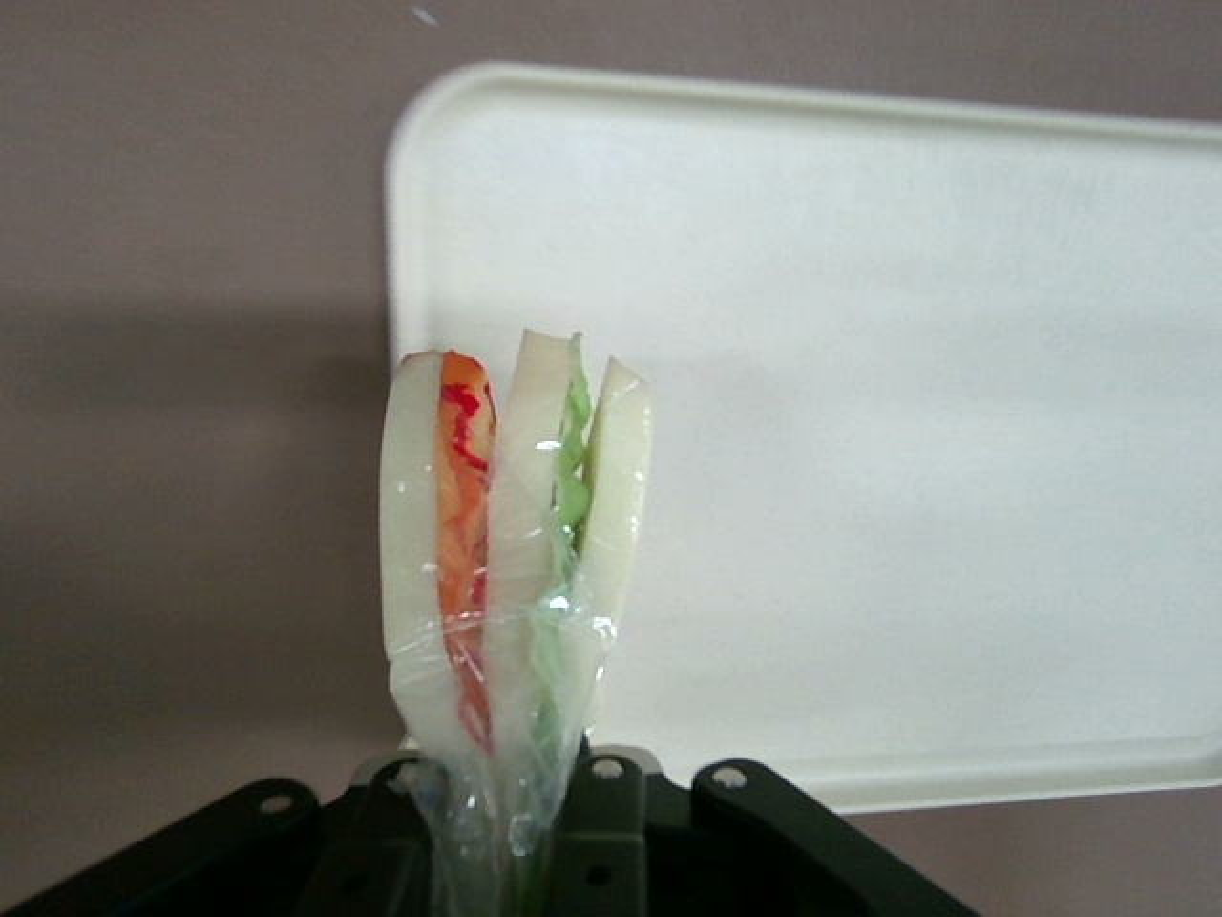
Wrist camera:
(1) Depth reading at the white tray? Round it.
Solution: About 11 in.
